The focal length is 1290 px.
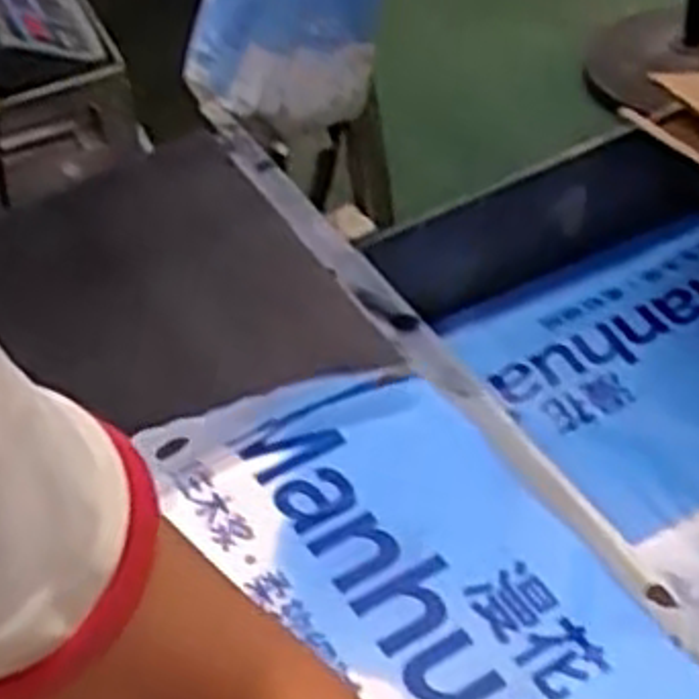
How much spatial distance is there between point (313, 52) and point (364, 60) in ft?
0.253

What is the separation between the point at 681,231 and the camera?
112.8cm

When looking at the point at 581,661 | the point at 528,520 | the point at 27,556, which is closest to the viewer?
the point at 27,556

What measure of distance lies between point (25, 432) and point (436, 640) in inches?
10.54

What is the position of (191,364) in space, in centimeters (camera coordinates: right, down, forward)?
(-11.0, 1.1, 90.6)

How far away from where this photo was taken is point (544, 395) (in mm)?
1006

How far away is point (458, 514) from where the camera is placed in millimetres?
620

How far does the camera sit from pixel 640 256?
111.7 centimetres

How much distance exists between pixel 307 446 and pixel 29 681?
305 millimetres

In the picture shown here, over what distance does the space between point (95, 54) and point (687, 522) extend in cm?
82.9

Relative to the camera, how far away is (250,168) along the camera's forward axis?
1046 mm

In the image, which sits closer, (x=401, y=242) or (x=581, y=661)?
(x=581, y=661)

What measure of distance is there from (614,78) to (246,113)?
4.911ft

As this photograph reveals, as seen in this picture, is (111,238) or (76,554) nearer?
(76,554)

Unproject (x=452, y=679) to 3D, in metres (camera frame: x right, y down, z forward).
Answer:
(0.044, 0.142, 0.551)

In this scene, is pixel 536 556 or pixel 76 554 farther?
pixel 536 556

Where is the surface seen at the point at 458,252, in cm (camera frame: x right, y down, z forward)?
(8.7, -7.7, 102.8)

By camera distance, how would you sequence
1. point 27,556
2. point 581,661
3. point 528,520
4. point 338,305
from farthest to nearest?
point 338,305
point 528,520
point 581,661
point 27,556

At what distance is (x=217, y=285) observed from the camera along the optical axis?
0.954 metres

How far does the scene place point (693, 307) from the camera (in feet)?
3.479

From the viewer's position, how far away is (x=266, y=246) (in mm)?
972

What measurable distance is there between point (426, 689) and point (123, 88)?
983mm

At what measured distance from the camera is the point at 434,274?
1.030m
